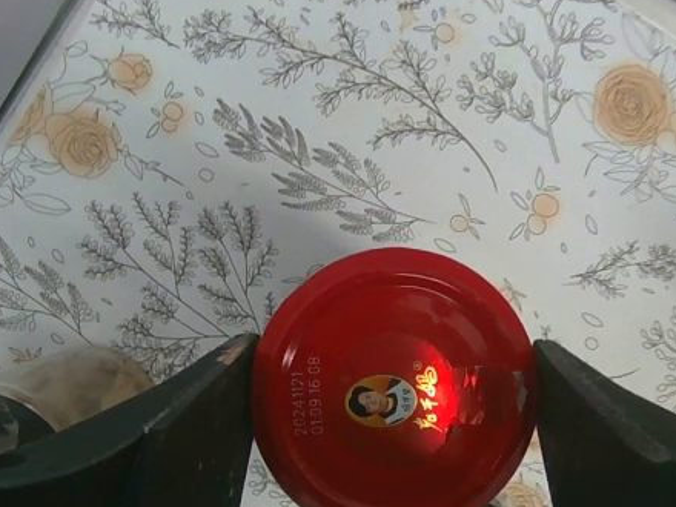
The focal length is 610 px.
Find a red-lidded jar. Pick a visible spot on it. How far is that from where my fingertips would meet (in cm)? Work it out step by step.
Where the fingertips would meet: pixel (395, 352), depth ≈ 14.9 cm
Red-lidded jar: pixel (394, 387), depth ≈ 13.0 cm
Forward = object depth − fingertip depth = 13.0 − 14.9 = -1.9 cm
Right of the fingertips ≈ 0.0 cm
Down from the fingertips ≈ 0.5 cm
Total distance = √(forward² + right² + down²) = √((-1.9)² + 0.0² + 0.5²) = 2.0 cm
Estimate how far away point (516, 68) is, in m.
0.286
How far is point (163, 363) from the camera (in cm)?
27.1
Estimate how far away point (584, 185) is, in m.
0.288
